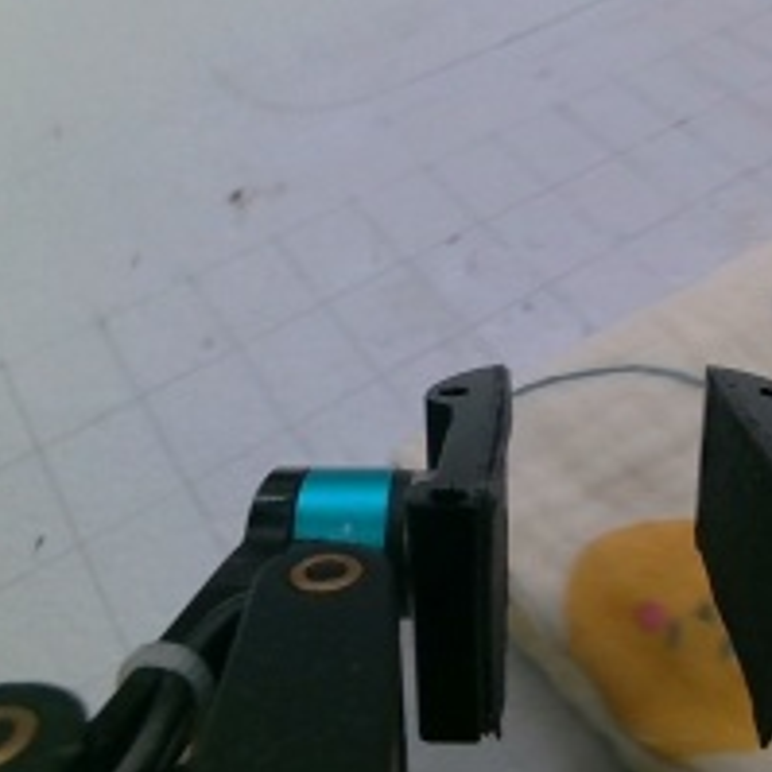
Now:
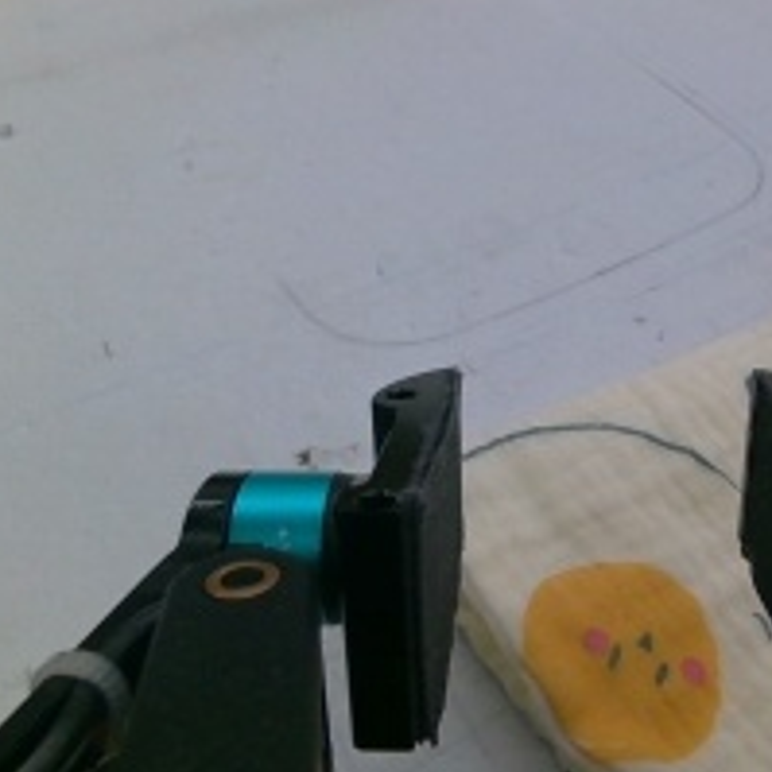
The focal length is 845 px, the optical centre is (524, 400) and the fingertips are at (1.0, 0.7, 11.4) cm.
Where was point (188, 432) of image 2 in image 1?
[132, 187]
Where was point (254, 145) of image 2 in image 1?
out of view
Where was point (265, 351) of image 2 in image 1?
[201, 122]
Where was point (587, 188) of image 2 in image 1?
out of view
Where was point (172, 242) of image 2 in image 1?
[113, 47]
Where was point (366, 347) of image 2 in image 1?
[293, 113]
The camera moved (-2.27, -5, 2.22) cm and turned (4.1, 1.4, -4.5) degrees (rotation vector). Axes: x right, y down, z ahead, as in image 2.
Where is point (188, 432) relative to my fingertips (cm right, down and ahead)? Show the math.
Same point in image 1: (132, 187)
Lens distortion: small
Corrected for the turn = (132, 187) rotated by (-4.1, -1.4, 4.5) degrees = (129, 218)
Disparity in y = 218 − 432 = -214 px
Pixels from centre = 218 − 400 = -182 px
Depth = (focal length × move down − pixels from centre × move ahead) / disparity = (845 × (-5) − (-182) × 2.22) / (-214) = (-4225 − (-404.04)) / (-214) = -3820.96 / (-214) = 17.9 cm
Right of the camera = (x − centre x) × depth / focal length = (188 − 524) × 17.9 / 845 = -7.1 cm
Down from the camera = (y − centre y) × depth / focal length = (432 − 400) × 17.9 / 845 = 0.7 cm
Offset = (right, down, depth) − fingertips = (-7.1, 0.7, 17.9) − (1.0, 0.7, 11.4) = (-8.1, 0.0, 6.5) cm
Between the fingers? no
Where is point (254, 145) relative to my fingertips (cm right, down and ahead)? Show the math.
Same point in image 1: out of view, so can't triangulate
Estimated depth ≈ 24.5 cm
Right of the camera = (x − centre x) × depth / focal length = (254 − 524) × 24.5 / 845 = -7.8 cm
Down from the camera = (y − centre y) × depth / focal length = (145 − 400) × 24.5 / 845 = -7.4 cm
Offset = (right, down, depth) − fingertips = (-7.8, -7.4, 24.5) − (1.0, 0.7, 11.4) = (-8.8, -8.1, 13.1) cm
Between the fingers? no
